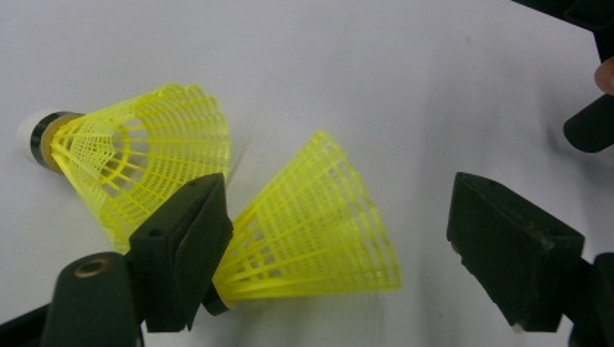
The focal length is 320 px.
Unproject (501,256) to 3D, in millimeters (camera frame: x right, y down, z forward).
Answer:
(42, 18, 69)

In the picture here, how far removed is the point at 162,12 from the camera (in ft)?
0.692

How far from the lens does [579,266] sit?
2.39 inches

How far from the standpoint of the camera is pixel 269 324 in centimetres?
12.6

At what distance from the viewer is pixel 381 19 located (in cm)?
24.2

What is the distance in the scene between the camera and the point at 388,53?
0.730 feet

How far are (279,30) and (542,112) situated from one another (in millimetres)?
188

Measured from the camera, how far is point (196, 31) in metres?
0.206

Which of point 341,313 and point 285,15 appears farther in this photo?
point 285,15

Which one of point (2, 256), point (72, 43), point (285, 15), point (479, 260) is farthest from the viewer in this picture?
point (285, 15)

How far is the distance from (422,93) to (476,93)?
0.041 m

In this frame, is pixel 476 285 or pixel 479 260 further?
pixel 476 285

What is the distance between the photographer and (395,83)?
0.209 m

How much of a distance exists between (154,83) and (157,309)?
5.90 inches

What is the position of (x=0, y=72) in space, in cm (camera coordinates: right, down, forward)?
(-16.2, -5.3, 16.8)

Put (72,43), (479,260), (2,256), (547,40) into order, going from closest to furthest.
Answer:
(479,260) < (2,256) < (72,43) < (547,40)

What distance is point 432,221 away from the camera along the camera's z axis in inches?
6.33

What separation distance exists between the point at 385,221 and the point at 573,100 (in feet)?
0.603

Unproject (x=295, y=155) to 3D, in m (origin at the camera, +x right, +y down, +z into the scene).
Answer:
(-0.006, -0.010, 0.169)

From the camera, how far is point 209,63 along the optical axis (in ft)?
0.636

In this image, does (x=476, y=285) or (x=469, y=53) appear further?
(x=469, y=53)

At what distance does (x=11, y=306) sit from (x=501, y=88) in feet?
0.941

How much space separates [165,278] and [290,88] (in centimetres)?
14.9
